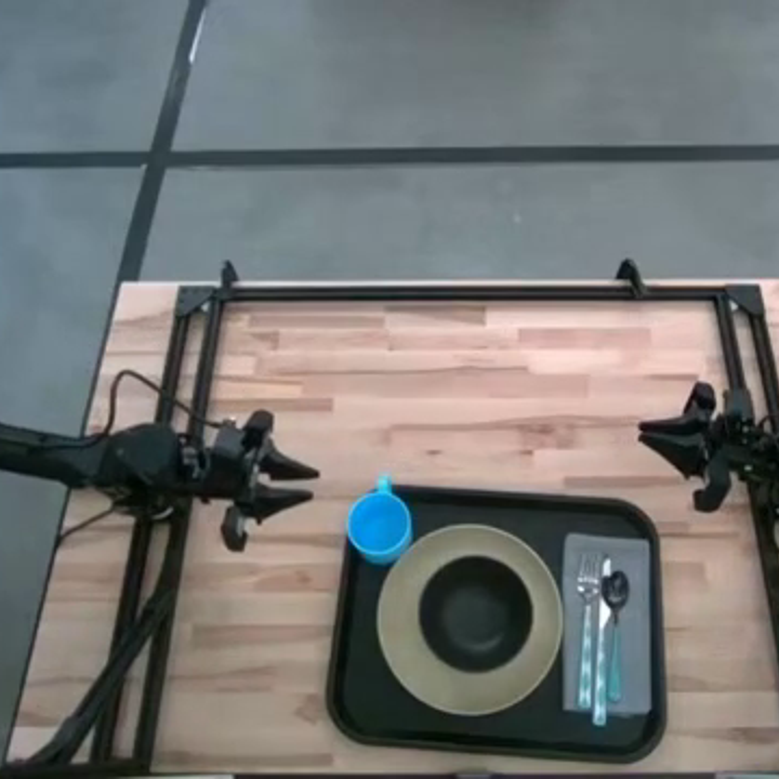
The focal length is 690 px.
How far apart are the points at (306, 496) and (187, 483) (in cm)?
14.5
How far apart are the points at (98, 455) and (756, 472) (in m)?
0.814
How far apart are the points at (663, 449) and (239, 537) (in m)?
0.527
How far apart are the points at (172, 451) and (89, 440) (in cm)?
15.1
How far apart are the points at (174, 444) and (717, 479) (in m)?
0.622
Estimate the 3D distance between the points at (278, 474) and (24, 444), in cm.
30.3
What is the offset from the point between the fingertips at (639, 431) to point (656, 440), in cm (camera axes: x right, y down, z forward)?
1.7, 1.0, -1.7
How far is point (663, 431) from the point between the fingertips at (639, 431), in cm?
3.3
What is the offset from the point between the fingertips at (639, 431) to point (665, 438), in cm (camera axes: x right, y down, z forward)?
2.7, 0.7, -2.0
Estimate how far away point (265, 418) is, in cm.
91.1
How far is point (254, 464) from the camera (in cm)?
89.3
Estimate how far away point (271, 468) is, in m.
0.897
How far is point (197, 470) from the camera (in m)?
0.849
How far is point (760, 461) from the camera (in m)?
0.845
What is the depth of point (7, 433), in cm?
83.7
